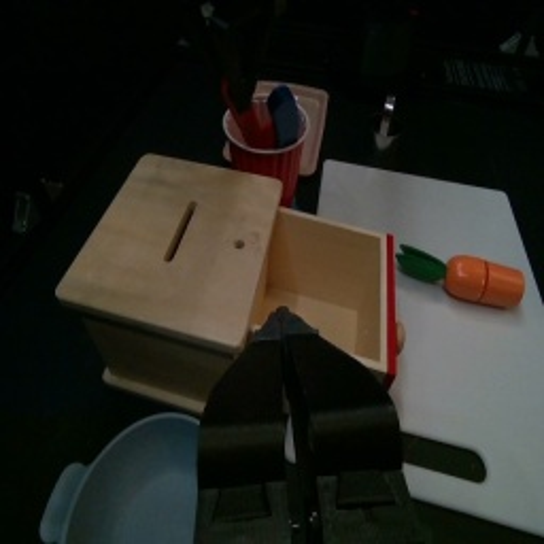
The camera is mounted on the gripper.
point (341, 332) camera range (m): 0.349
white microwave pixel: not in frame
Euclidean distance the wooden box @ (213, 260) to point (417, 253) (m): 0.242
